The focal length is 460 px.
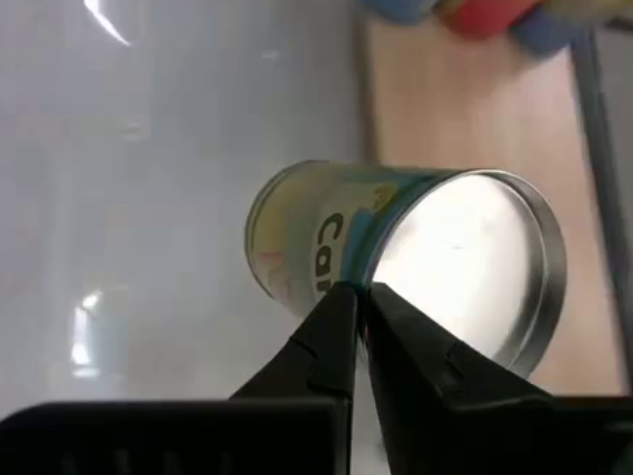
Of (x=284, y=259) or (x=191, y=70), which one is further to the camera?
(x=191, y=70)

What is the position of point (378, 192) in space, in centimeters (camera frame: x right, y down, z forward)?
(1.7, -1.2, 12.4)

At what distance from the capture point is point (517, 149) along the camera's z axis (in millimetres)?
362

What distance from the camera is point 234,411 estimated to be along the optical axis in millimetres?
37

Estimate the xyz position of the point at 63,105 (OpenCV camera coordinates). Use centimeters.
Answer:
(-16.6, -8.7, 30.4)

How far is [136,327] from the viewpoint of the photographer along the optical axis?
11.64 inches

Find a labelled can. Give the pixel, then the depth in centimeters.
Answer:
[406, 266], 12.6 centimeters

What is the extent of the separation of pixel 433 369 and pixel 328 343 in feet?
0.056

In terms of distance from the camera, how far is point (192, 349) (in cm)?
30.4

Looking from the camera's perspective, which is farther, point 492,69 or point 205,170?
point 492,69

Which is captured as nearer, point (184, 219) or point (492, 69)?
point (184, 219)

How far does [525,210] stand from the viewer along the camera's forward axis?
0.448 feet

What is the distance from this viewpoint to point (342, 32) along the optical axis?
0.380m

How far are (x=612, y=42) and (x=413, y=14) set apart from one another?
178.7cm

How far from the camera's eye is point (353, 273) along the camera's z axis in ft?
0.367

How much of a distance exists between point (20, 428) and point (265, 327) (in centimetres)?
28.7

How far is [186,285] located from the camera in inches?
12.18

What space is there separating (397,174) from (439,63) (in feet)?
0.858
